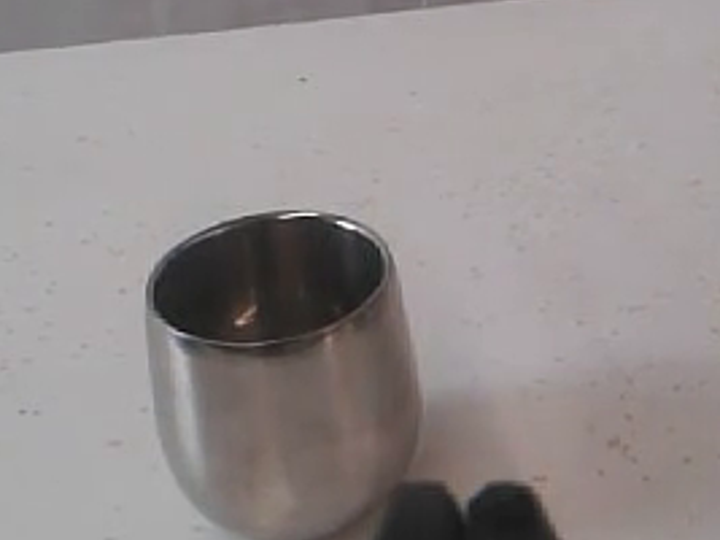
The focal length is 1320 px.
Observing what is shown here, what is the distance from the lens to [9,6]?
2.650ft

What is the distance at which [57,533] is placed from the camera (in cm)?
39.6

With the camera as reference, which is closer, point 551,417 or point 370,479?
point 370,479

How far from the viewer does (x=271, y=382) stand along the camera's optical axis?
0.337 m

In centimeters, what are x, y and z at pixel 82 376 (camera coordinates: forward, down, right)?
(46.2, 3.6, -9.4)

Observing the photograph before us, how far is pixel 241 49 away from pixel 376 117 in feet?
0.408

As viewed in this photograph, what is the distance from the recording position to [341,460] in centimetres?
35.6

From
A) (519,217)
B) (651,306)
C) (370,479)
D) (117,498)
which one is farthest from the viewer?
(519,217)

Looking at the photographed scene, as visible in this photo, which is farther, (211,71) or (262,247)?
(211,71)

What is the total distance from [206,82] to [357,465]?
35.9 centimetres

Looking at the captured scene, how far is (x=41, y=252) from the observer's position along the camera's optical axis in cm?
53.9

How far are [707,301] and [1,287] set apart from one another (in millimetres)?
265

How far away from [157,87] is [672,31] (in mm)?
265

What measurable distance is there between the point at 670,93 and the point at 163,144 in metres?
0.236

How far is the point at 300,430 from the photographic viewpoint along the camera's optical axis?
346 millimetres

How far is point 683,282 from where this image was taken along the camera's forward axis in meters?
0.474

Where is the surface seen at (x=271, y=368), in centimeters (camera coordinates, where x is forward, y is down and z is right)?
(33.5, 2.5, -2.2)

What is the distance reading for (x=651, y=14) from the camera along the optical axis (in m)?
0.698

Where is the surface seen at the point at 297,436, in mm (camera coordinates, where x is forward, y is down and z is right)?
(347, 43, -16)

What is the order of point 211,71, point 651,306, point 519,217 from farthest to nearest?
point 211,71 → point 519,217 → point 651,306

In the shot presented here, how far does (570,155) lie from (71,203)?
0.214 meters

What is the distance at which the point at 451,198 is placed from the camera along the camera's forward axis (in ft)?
1.786

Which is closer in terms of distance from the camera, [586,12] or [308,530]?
[308,530]
